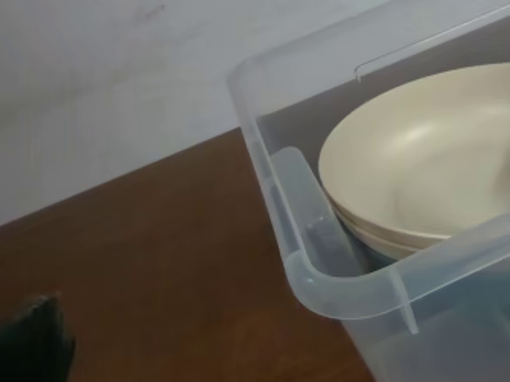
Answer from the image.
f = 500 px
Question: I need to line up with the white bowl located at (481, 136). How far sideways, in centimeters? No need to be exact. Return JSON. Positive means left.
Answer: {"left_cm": -13}

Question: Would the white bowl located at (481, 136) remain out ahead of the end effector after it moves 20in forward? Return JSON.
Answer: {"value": false}

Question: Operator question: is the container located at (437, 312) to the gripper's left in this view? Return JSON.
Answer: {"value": false}

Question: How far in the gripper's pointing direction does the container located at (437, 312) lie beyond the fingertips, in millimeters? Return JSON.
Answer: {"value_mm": 77}

